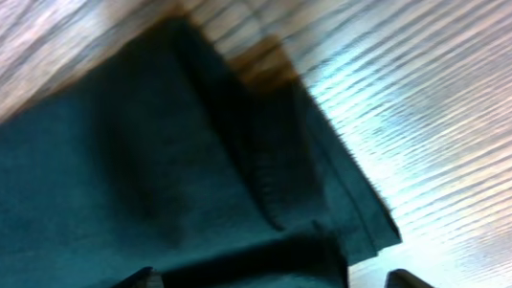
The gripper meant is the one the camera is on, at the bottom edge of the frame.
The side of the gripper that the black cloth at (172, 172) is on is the left.
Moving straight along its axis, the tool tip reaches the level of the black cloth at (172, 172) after 5 centimeters.
